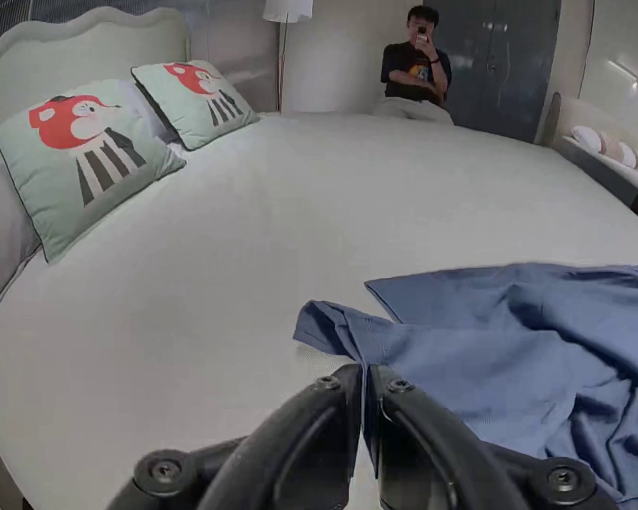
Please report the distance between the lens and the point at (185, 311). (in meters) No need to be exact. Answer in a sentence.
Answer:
From the lens, the point at (185, 311) is about 0.27 m away.
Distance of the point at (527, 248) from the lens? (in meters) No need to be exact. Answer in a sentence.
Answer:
The camera sees the point at (527, 248) at a depth of 0.32 m.
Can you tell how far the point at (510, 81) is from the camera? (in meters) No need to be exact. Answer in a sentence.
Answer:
The estimated depth of the point at (510, 81) from the camera is 1.83 m.
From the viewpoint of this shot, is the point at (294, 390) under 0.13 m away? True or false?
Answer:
False
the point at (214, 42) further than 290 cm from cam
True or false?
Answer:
False
